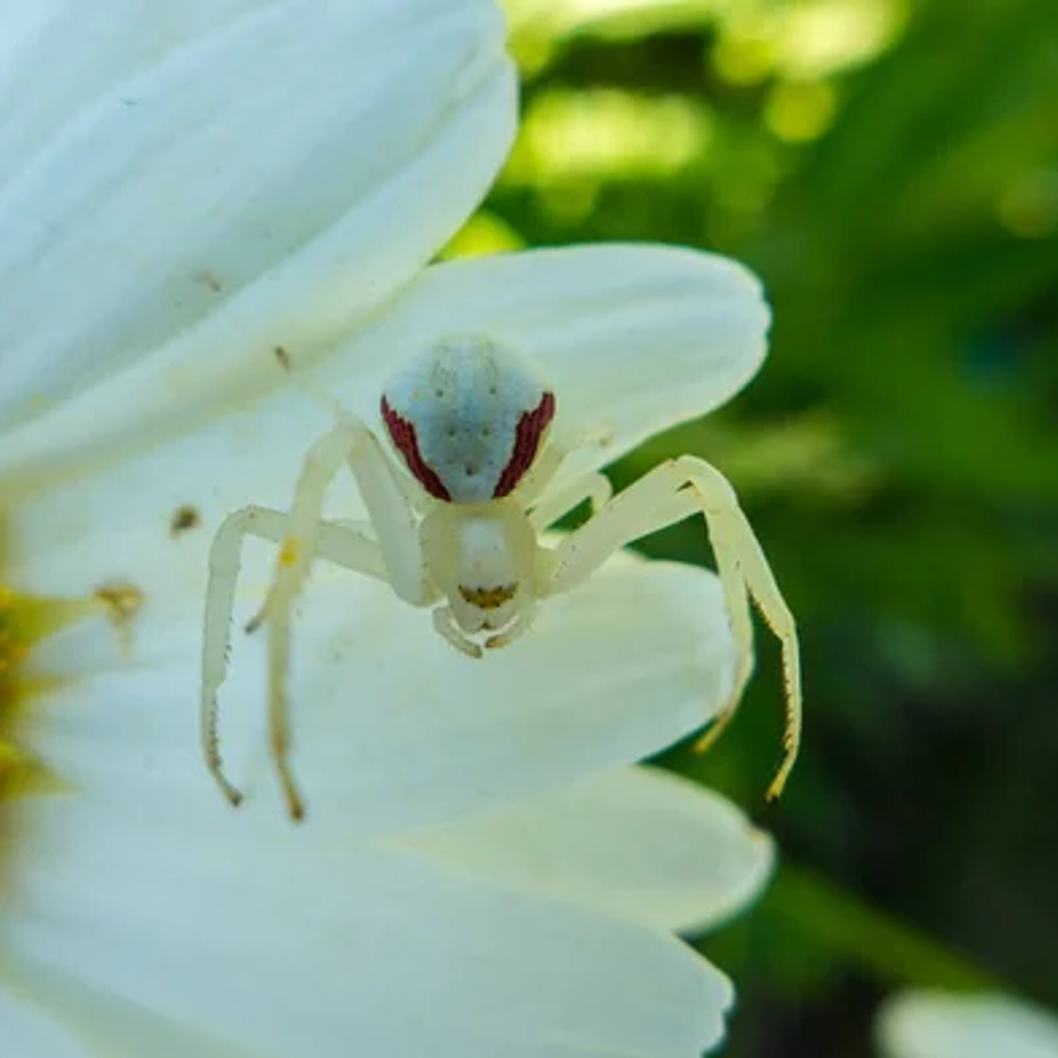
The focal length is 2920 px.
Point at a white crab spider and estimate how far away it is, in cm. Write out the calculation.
Position in the image: (470, 530)
Edges: (211, 541), (746, 524)
Size in pixels = √((746 − 211)² + (541 − 524)²) = 535 px
Actual size ≈ 1.7 cm
Distance from the camera = focal length × actual size / size in pixels = 2920 × 1.7 / 535 = 9.3 cm
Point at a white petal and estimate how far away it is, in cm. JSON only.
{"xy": [530, 300], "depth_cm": 9.6}
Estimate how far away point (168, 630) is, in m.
0.102
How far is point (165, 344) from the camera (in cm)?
9.7
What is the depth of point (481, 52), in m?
0.093
